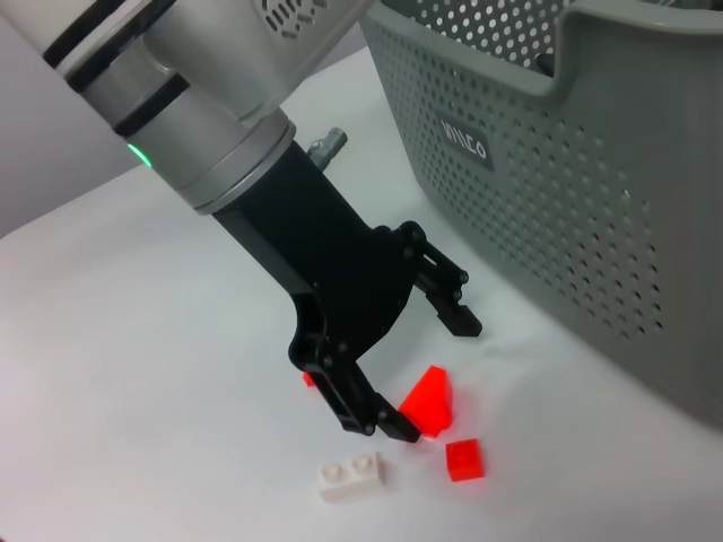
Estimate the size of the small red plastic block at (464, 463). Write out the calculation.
True span ~ 1.7 cm
Endpoints: (461, 442), (467, 479)
Span in the image = sqrt((467 - 461)**2 + (479 - 442)**2) = 37 px
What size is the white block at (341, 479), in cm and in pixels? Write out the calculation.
True span ~ 3.2 cm
Endpoints: (318, 485), (380, 470)
Span in the image = sqrt((380 - 318)**2 + (485 - 470)**2) = 64 px
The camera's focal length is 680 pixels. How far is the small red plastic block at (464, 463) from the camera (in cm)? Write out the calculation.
Distance from the camera = focal length * true span / span in the image = 680 * 1.7 / 37 = 31.2 cm
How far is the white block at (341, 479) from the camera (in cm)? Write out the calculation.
Distance from the camera = focal length * true span / span in the image = 680 * 3.2 / 64 = 34.0 cm
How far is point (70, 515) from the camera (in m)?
0.39
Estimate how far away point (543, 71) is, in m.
0.51
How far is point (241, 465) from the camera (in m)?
0.38
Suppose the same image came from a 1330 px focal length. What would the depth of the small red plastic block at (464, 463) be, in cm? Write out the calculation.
Distance from the camera = focal length * true span / span in the image = 1330 * 1.7 / 37 = 61.1 cm
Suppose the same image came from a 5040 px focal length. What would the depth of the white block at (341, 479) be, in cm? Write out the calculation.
Distance from the camera = focal length * true span / span in the image = 5040 * 3.2 / 64 = 252.0 cm
